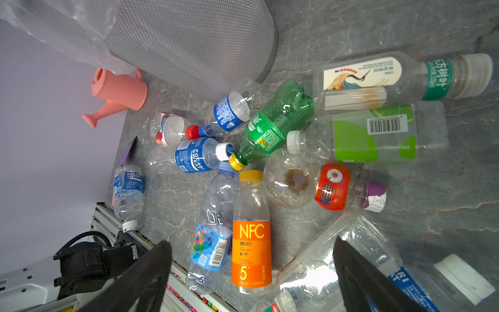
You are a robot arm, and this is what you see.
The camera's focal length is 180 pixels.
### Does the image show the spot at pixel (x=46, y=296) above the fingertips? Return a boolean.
False.

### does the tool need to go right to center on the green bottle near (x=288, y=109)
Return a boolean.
True

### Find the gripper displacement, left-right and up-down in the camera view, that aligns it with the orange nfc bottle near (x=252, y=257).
Right 0.2 cm; down 13.9 cm.

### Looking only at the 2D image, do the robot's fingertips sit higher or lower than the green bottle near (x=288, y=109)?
Lower.

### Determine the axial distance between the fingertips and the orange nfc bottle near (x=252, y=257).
Approximately 8.9 cm.

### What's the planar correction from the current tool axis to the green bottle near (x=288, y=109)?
Right 5.6 cm; up 2.3 cm.

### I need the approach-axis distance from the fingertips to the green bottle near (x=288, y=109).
Approximately 18.8 cm.

